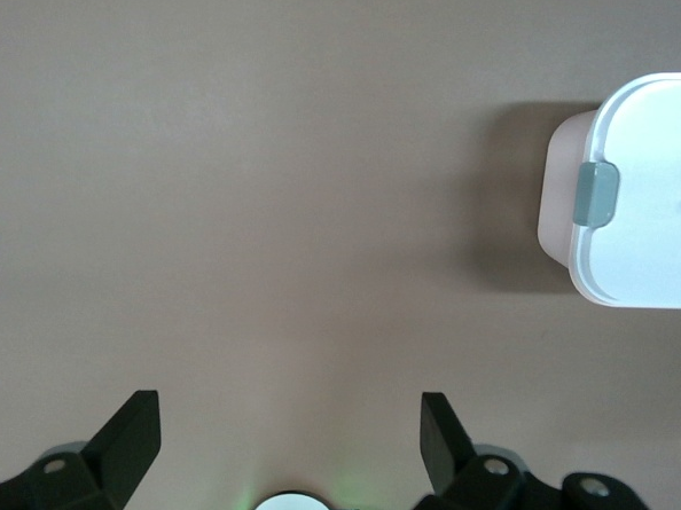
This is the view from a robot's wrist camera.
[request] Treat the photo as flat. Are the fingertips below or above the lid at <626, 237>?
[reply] Below.
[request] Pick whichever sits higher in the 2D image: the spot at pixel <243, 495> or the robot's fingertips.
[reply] The robot's fingertips.
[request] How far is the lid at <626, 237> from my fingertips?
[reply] 446 mm.
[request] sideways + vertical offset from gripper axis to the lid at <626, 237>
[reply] 329 mm right, 48 mm up.
